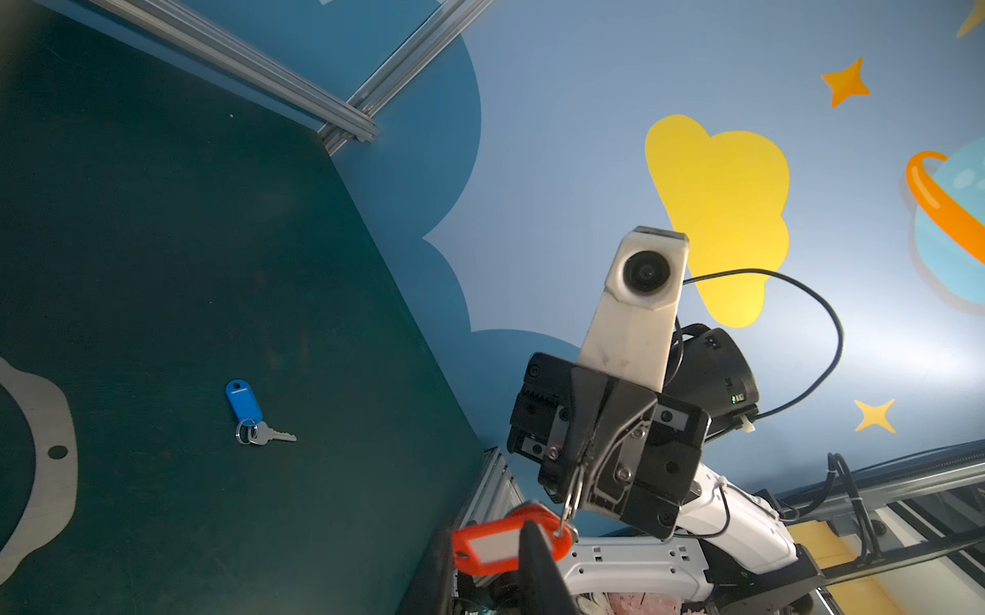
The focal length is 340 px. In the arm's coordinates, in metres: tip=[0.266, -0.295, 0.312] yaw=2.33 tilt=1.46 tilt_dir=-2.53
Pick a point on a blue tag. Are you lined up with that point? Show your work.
Blue tag: pixel (237, 389)
Going straight down, the gripper lands: below the picture
Error right in the picture ~ -0.019 m
Error up in the picture ~ 0.205 m
Picture right, in the arm's axes = (cos(yaw), sin(yaw)) = (cos(2.33), sin(2.33)) = (-0.688, 0.725)
Picture up, in the arm's axes = (-sin(yaw), cos(yaw)) = (-0.725, -0.688)
Move = error right * picture right + error up * picture up = -0.019 * (-0.688, 0.725) + 0.205 * (-0.725, -0.688) = (-0.136, -0.155) m
Target = tip + move = (0.266, -0.295) + (-0.136, -0.155) = (0.130, -0.450) m
Length of the move = sqrt((-0.136)**2 + (-0.155)**2) = 0.206 m
Lined up (within 0.02 m)? 0.206 >= 0.02, so no
